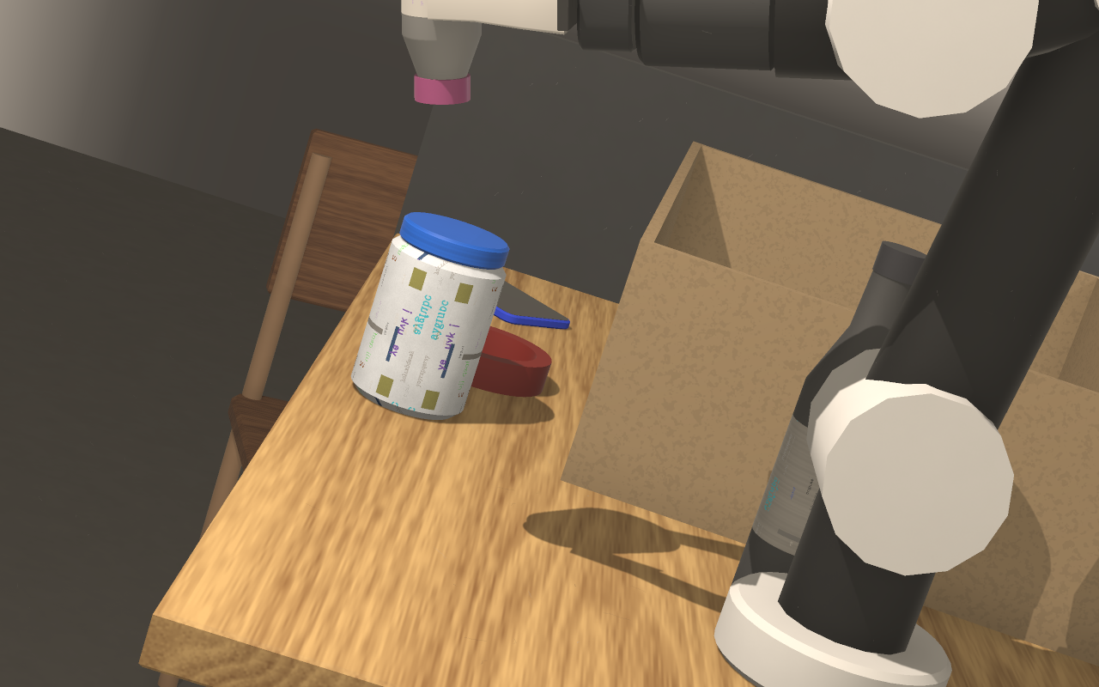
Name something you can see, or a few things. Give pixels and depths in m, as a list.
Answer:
- bottle (439, 54): 1.061 m

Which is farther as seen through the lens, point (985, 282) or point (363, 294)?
point (363, 294)

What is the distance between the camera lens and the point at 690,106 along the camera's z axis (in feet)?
6.677

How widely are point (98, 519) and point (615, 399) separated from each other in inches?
90.85

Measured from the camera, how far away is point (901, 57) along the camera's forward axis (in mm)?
980

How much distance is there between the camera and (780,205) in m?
1.882

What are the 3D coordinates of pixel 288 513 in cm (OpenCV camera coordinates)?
(-14.6, 9.5, 112.9)

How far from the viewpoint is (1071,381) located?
1.819 m

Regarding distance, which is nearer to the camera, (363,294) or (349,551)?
(349,551)

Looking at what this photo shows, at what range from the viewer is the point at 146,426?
3.995 metres

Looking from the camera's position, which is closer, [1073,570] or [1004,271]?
[1004,271]

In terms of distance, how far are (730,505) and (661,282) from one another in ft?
0.508

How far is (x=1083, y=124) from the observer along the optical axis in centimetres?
103.2

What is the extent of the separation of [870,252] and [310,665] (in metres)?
1.037

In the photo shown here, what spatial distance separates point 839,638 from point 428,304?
39.2cm

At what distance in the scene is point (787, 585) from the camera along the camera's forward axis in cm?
112.9

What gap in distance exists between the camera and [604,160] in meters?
2.051

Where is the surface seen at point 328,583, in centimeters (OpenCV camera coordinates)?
(-11.5, 12.4, 105.2)
